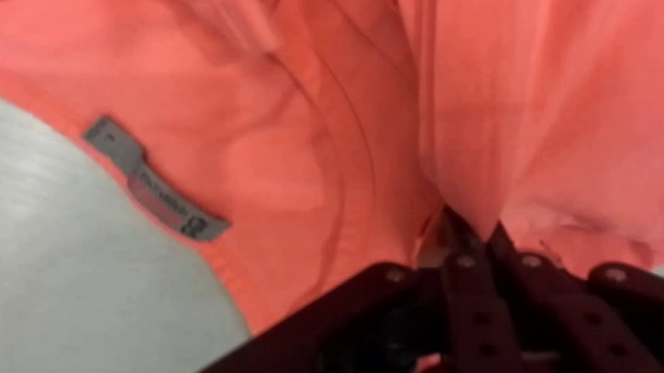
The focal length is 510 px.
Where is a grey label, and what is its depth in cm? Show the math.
Pixel: (164, 201)
Edges: (89, 127), (213, 239)
Size in the image = √((213 − 89)² + (239 − 127)²) = 167 px
Actual size ≈ 6.4 cm
Distance from the camera = focal length × actual size ÷ size in the image = 510 × 6.4 ÷ 167 = 19.5 cm
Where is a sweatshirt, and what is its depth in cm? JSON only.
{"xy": [474, 132], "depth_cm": 15.3}
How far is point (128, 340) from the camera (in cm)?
23.3
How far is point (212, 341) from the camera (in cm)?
23.9
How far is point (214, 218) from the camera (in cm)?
21.0
